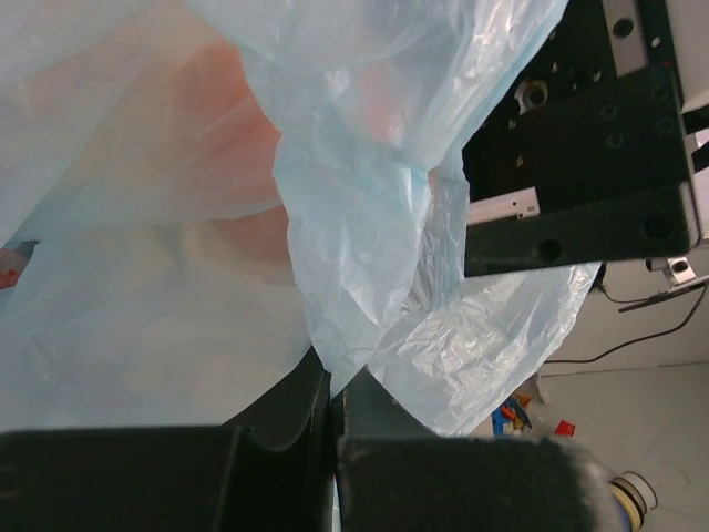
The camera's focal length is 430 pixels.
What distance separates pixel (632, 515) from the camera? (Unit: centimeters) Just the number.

212.5

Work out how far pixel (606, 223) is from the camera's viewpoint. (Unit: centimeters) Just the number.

13.7

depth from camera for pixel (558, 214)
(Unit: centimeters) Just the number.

14.3

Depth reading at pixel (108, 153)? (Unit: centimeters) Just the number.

22.1

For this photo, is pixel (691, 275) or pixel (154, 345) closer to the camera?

pixel (154, 345)

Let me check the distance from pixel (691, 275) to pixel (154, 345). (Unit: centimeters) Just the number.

106.5

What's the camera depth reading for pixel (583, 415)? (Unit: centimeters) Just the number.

285.6

